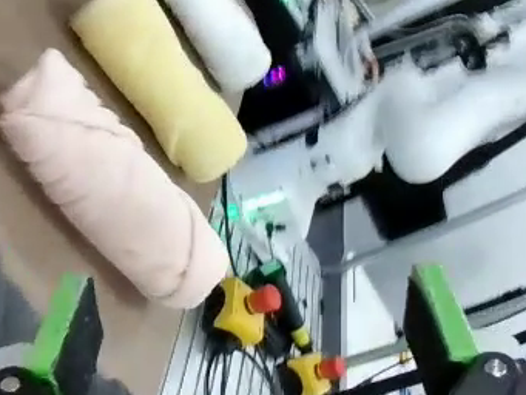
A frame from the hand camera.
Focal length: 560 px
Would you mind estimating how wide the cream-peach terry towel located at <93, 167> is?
7.4 cm
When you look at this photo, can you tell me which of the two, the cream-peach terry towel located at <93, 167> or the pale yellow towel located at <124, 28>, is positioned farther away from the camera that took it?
the pale yellow towel
